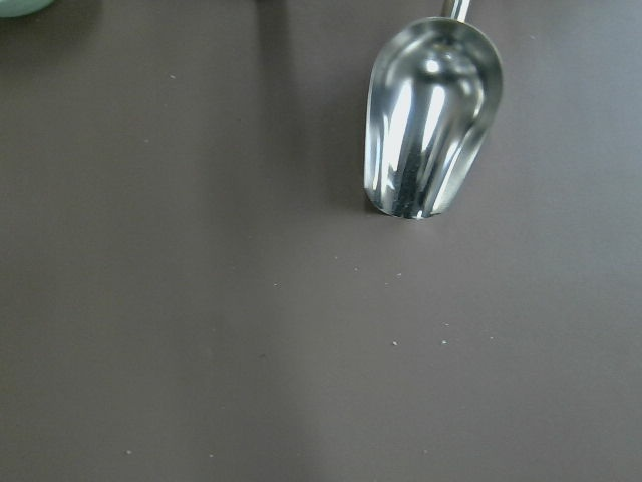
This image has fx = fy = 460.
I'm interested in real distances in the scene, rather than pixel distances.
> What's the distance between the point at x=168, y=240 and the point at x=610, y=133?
0.375 m
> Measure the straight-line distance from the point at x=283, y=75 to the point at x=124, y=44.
0.135 m
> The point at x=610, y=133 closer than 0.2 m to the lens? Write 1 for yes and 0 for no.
0
